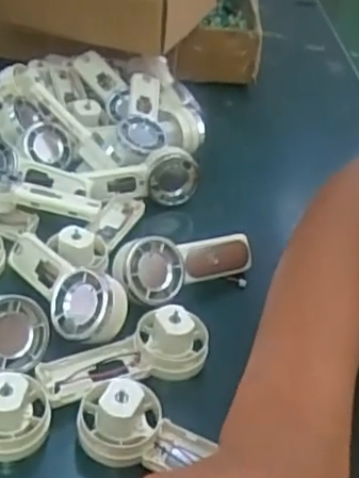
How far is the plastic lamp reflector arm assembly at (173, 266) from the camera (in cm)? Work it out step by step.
Opposite edges: (111, 269), (250, 267)
Real size: about 8.3 cm
Size in pixels = sqrt((250 - 111)^2 + (269 - 267)^2) = 139 px
Focal length: about 660 px
Depth = focal length * real size / size in pixels = 660 * 8.3 / 139 = 39.4 cm
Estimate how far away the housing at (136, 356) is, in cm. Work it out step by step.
Opposite edges: (50, 402), (206, 327)
Real size: about 9.0 cm
Size in pixels = sqrt((206 - 50)^2 + (402 - 327)^2) = 173 px
Depth = focal length * real size / size in pixels = 660 * 9.0 / 173 = 34.3 cm
